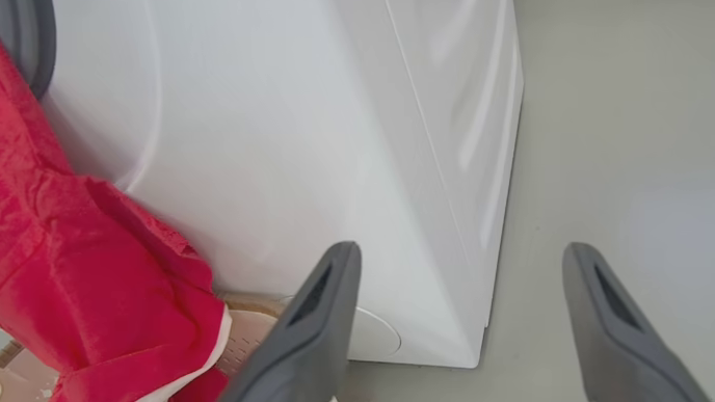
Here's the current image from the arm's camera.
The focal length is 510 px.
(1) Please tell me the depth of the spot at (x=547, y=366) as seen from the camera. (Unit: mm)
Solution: 394 millimetres
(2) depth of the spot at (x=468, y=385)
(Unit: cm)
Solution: 41.1 centimetres
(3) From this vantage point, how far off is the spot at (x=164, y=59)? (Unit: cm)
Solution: 24.0 centimetres
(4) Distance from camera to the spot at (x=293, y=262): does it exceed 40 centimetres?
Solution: No
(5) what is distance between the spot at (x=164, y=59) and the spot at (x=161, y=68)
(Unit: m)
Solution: 0.005 metres
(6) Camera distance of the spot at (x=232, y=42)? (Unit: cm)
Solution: 22.0 centimetres
